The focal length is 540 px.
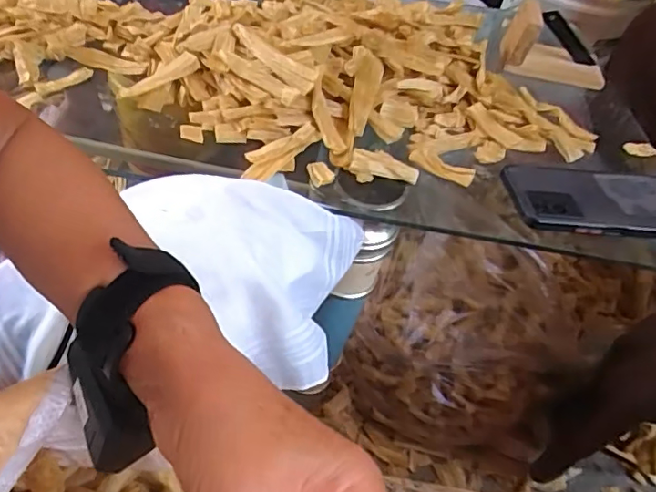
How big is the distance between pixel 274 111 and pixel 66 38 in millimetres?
259

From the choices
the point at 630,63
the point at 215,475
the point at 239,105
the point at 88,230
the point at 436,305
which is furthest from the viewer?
the point at 630,63

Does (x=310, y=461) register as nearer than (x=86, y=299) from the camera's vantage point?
Yes

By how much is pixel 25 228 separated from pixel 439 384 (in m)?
0.60

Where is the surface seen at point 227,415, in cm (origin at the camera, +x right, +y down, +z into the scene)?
(-3.8, 6.2, 19.7)

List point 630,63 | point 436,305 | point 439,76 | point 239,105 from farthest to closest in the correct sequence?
point 630,63, point 436,305, point 439,76, point 239,105

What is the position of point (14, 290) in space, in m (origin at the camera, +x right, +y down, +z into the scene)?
(-0.242, 0.035, 0.379)

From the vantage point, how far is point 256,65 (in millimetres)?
549

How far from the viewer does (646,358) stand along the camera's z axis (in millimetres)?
653

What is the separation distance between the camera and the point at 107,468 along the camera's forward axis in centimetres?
25.6

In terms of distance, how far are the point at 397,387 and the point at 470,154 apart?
0.35 metres

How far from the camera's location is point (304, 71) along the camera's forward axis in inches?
21.22

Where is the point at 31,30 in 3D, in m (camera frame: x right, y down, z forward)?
(-0.327, -0.239, 0.528)

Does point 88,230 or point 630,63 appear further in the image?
point 630,63

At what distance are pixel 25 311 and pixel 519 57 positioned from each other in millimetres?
618

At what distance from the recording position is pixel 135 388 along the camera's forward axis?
0.23m

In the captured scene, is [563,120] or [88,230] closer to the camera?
[88,230]

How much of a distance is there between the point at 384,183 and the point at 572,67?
1.078ft

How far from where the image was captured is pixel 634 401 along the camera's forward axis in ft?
2.14

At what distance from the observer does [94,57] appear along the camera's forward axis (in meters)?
0.56

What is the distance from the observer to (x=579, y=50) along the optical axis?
72.7 cm

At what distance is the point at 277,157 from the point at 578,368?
49.8 cm

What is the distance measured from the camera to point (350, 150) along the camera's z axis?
0.53m
